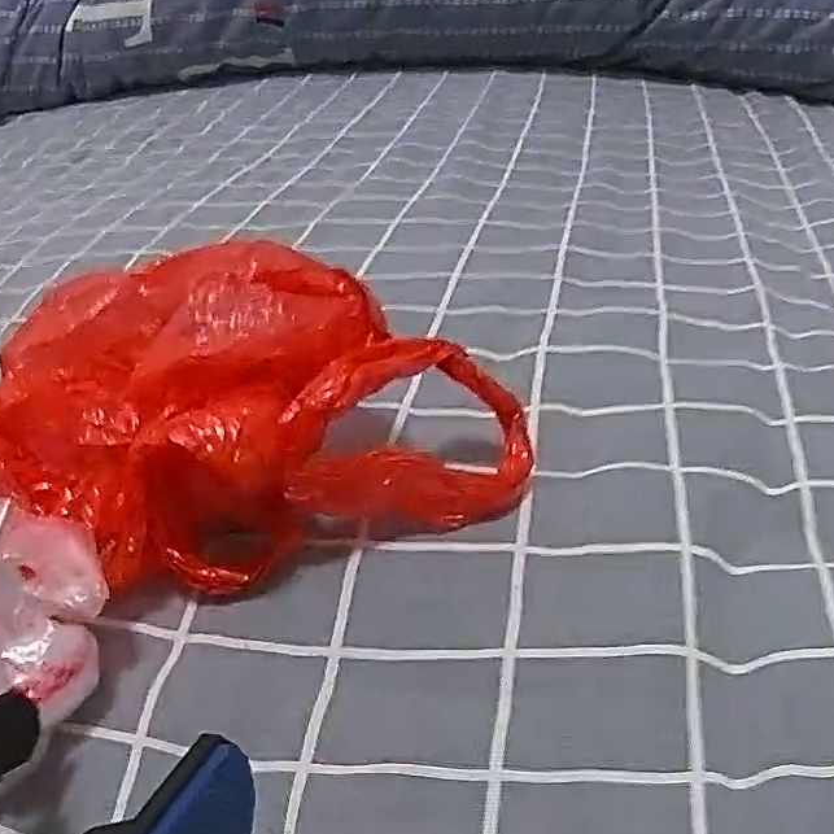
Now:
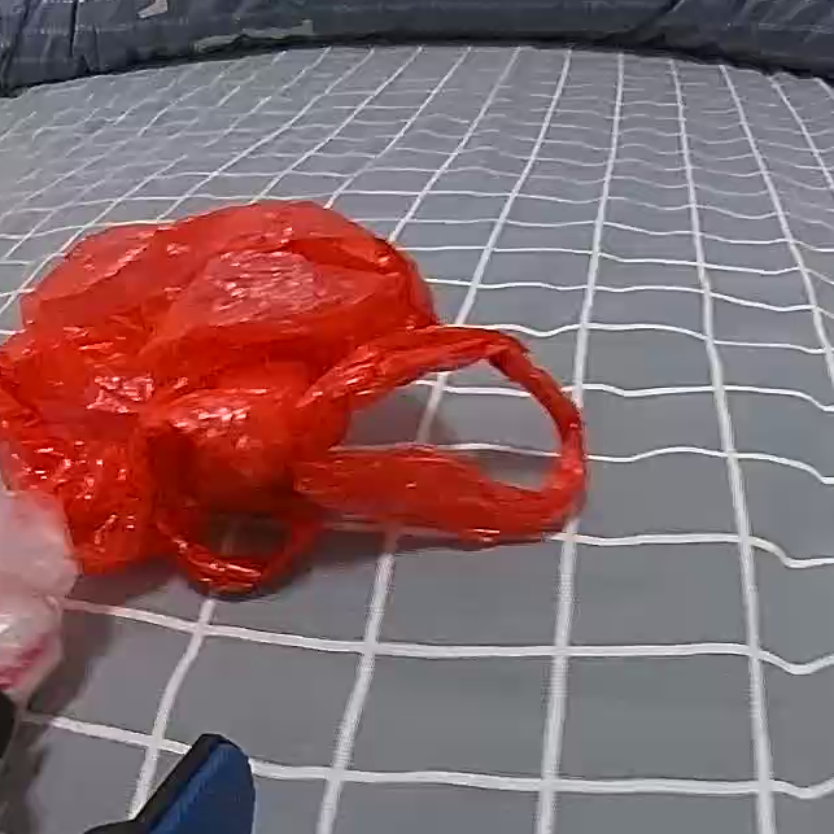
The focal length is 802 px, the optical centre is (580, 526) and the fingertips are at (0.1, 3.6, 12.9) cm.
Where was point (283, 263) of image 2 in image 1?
[255, 295]
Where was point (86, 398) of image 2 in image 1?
[76, 434]
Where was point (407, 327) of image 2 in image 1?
[369, 342]
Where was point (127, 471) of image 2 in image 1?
[125, 495]
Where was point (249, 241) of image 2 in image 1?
[221, 278]
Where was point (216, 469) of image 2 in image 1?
[213, 482]
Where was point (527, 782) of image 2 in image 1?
[476, 773]
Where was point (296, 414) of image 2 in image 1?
[281, 427]
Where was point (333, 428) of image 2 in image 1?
[313, 439]
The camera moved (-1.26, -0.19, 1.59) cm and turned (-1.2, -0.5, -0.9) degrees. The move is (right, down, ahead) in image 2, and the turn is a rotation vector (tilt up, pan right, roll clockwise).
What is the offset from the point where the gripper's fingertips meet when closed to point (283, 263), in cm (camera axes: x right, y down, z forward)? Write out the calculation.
Same point in image 1: (255, 295)
Lens distortion: too large to triangulate
Depth: about 19.1 cm
Right of the camera: about -7.8 cm
Down from the camera: about -6.9 cm
From the fingertips = (right, down, depth) - fingertips = (-7.8, -6.9, 19.1) - (0.1, 3.6, 12.9) = (-7.9, -10.5, 6.2) cm
Would the fingertips close on that exact spot? no
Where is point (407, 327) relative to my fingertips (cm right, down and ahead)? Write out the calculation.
Same point in image 1: (369, 342)
Lens distortion: too large to triangulate
Depth: about 20.3 cm
Right of the camera: about -4.5 cm
Down from the camera: about -5.2 cm
From the fingertips = (right, down, depth) - fingertips = (-4.5, -5.2, 20.3) - (0.1, 3.6, 12.9) = (-4.6, -8.8, 7.4) cm
Would the fingertips close on that exact spot? no
